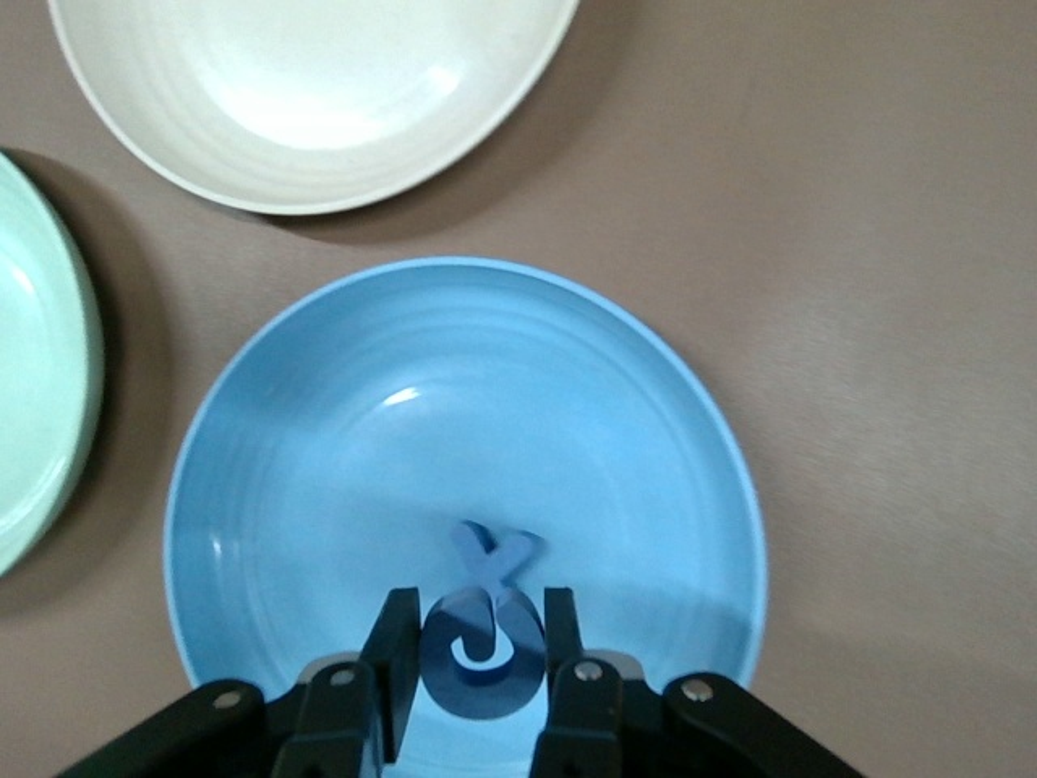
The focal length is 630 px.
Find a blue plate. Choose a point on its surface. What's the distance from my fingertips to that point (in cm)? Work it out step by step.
Where the fingertips would meet: pixel (480, 619), depth ~ 16.4 cm
Blue plate: pixel (430, 396), depth ~ 22.4 cm
Ahead = object depth - fingertip depth = 22.4 - 16.4 = 6.0 cm
Right of the fingertips ~ -2.2 cm
Down from the fingertips ~ -5.8 cm
Straight-line distance = sqrt(ahead**2 + right**2 + down**2) = sqrt(6.0**2 + (-2.2)**2 + (-5.8)**2) = 8.6 cm
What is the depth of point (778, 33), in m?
0.211
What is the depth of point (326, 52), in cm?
23.3
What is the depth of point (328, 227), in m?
0.235
